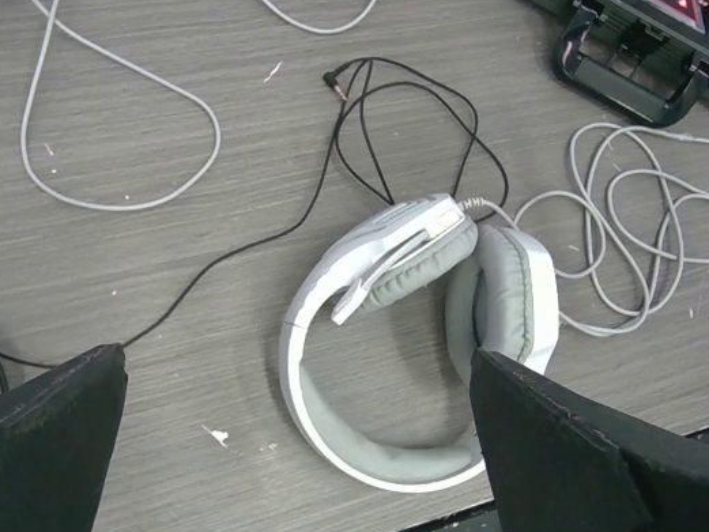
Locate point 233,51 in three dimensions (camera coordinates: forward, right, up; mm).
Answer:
(482, -100, 176)

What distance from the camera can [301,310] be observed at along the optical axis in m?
0.382

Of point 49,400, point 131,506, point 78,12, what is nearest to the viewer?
point 49,400

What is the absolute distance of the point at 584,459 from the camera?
91 mm

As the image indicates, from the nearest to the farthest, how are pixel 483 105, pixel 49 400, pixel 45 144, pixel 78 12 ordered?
pixel 49 400 < pixel 45 144 < pixel 78 12 < pixel 483 105

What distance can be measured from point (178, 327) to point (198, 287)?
0.106ft

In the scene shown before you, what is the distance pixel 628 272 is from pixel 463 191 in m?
0.166

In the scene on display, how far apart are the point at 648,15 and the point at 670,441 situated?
1.822 ft

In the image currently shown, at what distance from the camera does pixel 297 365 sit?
379mm

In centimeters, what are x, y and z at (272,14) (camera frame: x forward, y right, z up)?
(50.1, -7.0, 21.2)

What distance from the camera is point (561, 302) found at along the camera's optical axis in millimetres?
511

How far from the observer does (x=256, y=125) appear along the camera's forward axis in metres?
0.472

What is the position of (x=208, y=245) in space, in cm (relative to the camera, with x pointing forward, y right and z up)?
(43.8, -11.0, 1.5)

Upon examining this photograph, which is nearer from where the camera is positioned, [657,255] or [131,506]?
[131,506]

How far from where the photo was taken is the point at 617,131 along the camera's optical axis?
1.867 feet

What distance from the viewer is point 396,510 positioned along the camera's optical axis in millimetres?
430

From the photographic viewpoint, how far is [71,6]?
453 mm

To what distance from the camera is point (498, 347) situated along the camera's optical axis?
1.283 ft

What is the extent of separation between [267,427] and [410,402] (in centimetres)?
11.2

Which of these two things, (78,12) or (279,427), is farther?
(78,12)

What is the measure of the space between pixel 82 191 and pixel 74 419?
0.355 metres

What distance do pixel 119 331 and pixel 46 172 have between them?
0.428 feet
